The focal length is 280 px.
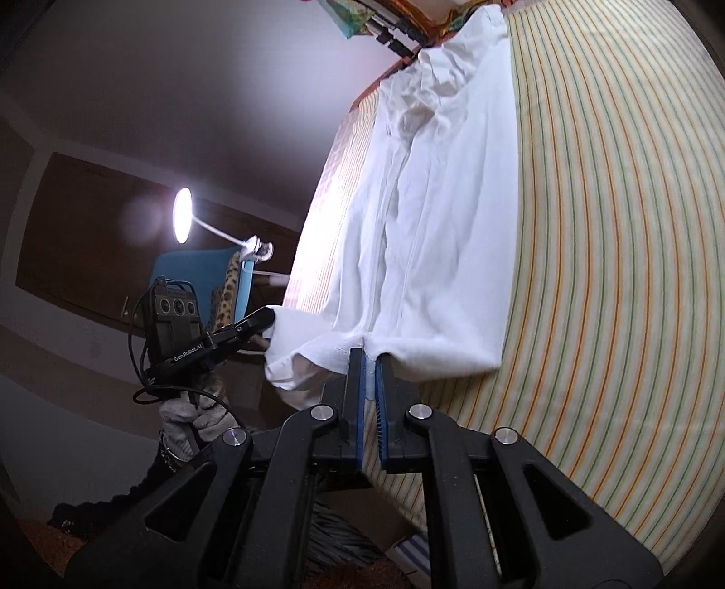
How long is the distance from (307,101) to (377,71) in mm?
242

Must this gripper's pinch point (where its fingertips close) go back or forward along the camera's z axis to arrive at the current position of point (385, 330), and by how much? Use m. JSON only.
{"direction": "forward", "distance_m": 0.101}

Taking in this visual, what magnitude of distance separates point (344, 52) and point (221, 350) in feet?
1.93

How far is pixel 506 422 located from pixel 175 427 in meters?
0.35

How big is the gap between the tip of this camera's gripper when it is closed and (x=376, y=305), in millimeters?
119

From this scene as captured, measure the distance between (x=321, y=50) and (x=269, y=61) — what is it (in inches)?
5.93

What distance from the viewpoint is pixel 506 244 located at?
150 millimetres

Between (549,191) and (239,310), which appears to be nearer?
(549,191)

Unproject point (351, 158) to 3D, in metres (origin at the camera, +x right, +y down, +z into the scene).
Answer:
(-0.018, -0.216, 0.444)

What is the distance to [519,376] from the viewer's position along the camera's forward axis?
0.423 ft

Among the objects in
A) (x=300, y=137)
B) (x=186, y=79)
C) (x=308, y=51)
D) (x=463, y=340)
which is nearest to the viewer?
(x=463, y=340)

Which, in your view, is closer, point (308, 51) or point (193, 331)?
point (193, 331)

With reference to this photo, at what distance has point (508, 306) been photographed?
145 millimetres

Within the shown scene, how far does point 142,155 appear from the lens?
1055mm

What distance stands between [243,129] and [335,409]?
1.04m

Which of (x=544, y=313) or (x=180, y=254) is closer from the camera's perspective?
(x=544, y=313)

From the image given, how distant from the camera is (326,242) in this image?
16.53 inches

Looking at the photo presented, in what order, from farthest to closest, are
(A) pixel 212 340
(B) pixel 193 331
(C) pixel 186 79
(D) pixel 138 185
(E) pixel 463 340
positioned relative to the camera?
(D) pixel 138 185 > (C) pixel 186 79 > (B) pixel 193 331 > (A) pixel 212 340 > (E) pixel 463 340

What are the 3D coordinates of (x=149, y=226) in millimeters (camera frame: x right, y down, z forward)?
(-1162, -327, 1188)

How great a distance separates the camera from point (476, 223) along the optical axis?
0.573ft

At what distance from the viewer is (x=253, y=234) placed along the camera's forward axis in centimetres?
153.7

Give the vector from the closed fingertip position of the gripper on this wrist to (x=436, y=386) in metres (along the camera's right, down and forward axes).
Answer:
(0.049, 0.031, 0.047)

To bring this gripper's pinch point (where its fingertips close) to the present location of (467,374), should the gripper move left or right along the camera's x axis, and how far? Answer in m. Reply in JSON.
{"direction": "right", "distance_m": 0.059}

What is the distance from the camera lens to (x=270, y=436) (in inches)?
2.75

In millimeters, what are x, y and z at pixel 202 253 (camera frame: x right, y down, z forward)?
(-638, -129, 992)

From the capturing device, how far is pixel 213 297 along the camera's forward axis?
97.7 centimetres

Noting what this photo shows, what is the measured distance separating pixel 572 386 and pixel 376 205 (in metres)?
0.25
